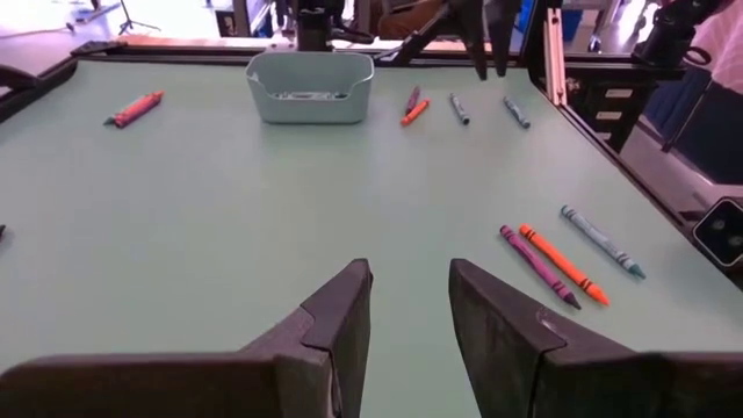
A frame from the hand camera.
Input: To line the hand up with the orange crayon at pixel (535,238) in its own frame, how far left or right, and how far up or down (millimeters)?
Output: 126 millimeters to the right and 75 millimeters down
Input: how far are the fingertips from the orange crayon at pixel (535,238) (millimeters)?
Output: 247 millimeters
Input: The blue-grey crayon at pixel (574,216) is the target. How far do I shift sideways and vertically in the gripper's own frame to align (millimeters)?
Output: 173 millimeters to the right and 66 millimeters down
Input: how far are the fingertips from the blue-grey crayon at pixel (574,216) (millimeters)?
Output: 295 millimeters
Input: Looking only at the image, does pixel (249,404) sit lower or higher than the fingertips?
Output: lower
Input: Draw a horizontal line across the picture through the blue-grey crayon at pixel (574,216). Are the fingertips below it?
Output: yes
